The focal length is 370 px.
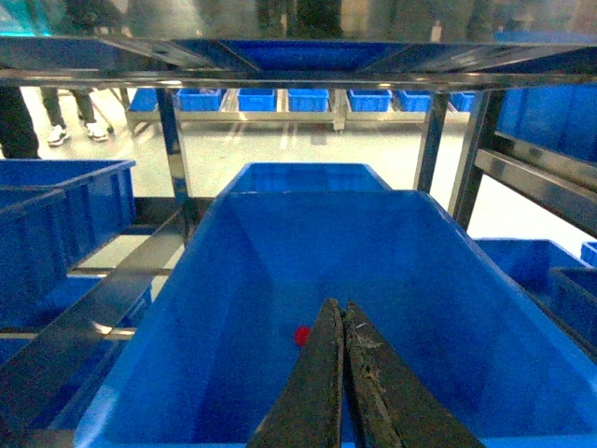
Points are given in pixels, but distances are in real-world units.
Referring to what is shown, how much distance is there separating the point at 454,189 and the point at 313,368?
102.2 centimetres

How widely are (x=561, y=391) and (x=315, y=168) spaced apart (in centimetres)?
83.3

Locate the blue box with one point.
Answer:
[308,234]

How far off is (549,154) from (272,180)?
0.64m

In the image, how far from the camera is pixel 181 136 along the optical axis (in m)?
0.98

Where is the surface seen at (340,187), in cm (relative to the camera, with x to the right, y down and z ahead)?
(10.4, -12.7, 103.3)

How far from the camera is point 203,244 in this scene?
45.2cm

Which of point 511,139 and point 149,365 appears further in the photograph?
point 511,139

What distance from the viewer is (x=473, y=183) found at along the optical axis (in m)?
0.95

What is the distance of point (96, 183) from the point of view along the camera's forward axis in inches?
31.67

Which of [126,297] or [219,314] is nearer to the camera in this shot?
[219,314]

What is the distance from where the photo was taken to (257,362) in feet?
1.61

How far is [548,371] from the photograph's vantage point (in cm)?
28.0

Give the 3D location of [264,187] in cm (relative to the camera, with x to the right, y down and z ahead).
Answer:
(-10.5, -12.6, 102.7)

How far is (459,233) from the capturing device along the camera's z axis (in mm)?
458

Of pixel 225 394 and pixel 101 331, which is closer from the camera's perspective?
pixel 225 394

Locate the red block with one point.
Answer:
(300, 334)

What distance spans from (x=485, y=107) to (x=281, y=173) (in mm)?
529

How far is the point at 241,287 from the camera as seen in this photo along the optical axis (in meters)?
0.62
